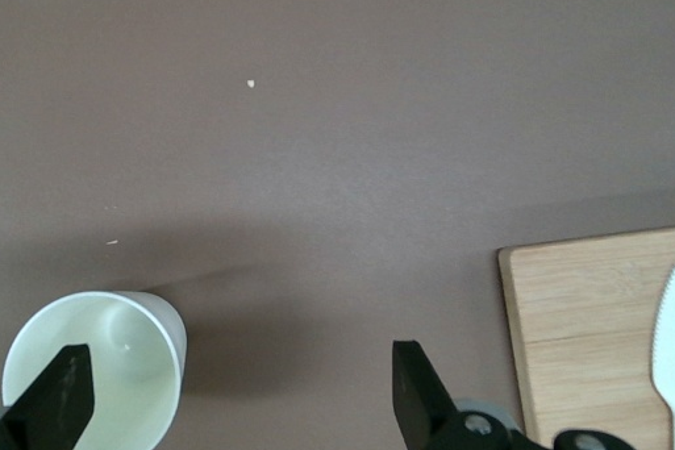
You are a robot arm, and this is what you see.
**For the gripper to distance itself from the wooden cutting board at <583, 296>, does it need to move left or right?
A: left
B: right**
A

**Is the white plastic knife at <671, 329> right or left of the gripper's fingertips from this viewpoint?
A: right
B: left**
A

